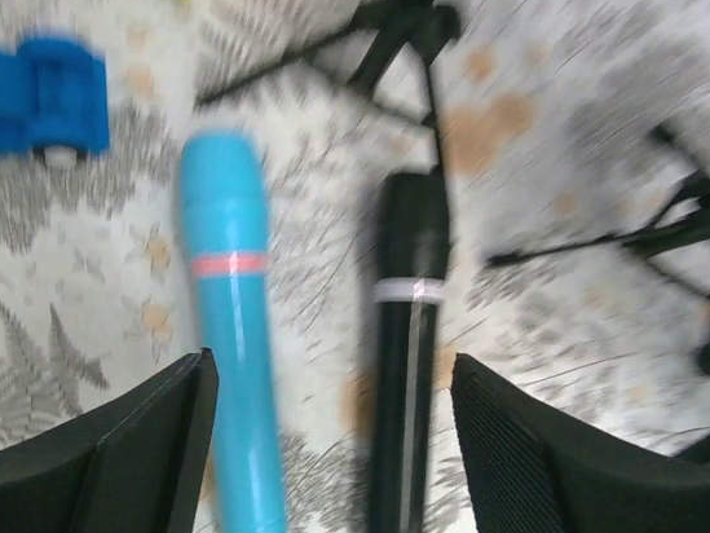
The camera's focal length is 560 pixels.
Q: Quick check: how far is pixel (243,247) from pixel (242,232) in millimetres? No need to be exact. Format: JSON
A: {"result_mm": 7}
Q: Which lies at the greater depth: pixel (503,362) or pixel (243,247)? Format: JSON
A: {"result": "pixel (503,362)"}
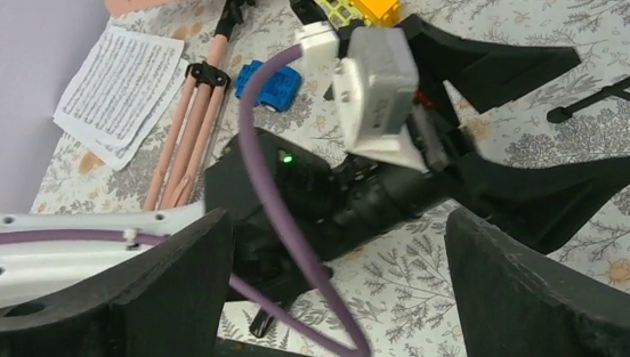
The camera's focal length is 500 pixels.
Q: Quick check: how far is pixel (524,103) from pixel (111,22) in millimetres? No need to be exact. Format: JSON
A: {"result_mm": 852}
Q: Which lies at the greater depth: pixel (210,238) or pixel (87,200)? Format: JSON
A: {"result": "pixel (87,200)"}
